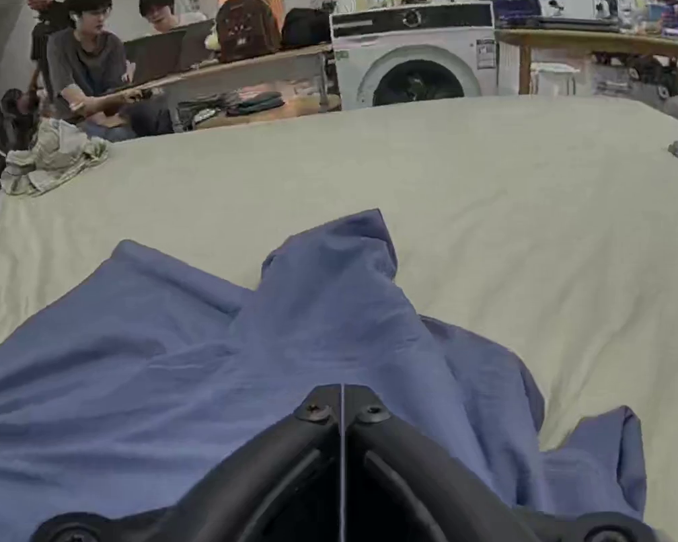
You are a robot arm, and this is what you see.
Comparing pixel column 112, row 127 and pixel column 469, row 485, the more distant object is pixel column 112, row 127.
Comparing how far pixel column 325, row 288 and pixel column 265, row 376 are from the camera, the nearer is pixel column 265, row 376.
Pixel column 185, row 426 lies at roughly 23 cm from the camera.
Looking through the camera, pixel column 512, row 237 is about 37 cm away.
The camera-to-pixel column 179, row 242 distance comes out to 46 cm.
